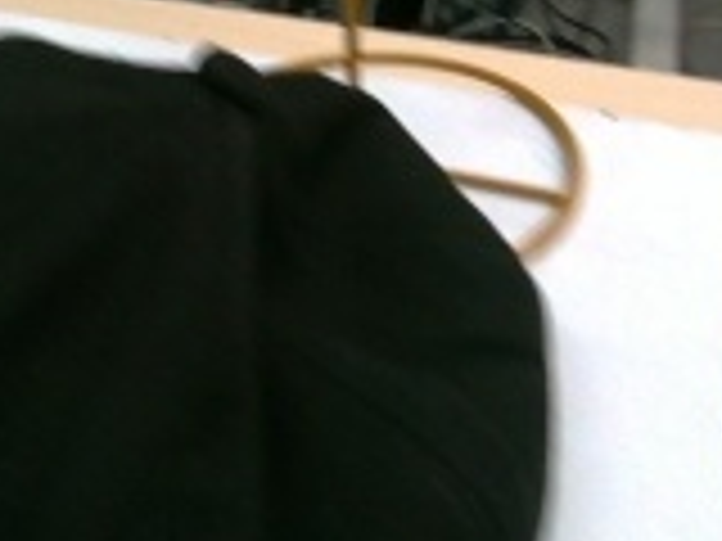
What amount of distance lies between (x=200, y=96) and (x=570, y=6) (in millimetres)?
1769

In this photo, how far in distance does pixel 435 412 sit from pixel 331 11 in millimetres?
1488

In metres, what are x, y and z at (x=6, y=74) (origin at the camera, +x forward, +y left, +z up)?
(0.202, 0.077, 0.043)

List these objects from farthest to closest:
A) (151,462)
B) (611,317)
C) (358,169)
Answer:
(611,317) > (358,169) > (151,462)

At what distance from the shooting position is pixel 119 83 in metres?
0.209

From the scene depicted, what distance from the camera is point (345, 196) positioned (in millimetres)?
258

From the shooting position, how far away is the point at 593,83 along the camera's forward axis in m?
0.419

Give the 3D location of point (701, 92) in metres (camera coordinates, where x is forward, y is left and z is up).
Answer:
(0.414, -0.133, 0.072)

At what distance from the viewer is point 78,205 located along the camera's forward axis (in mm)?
185

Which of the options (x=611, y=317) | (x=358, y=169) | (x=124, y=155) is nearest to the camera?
(x=124, y=155)

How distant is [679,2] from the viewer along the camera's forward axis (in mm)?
1857

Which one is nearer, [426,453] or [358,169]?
[426,453]

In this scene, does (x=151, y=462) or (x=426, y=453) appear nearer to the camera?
(x=151, y=462)

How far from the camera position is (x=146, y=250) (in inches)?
7.32

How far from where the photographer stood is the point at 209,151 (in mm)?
202

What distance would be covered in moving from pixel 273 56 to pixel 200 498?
1.005 feet

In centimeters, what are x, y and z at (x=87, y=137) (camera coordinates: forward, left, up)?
(19.2, 5.6, 2.7)

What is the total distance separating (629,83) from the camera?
0.421 m

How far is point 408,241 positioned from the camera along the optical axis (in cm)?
25.4

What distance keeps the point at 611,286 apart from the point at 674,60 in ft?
4.521

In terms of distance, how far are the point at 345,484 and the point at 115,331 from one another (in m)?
0.054

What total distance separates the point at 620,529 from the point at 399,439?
0.250 feet

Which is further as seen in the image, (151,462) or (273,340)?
(273,340)
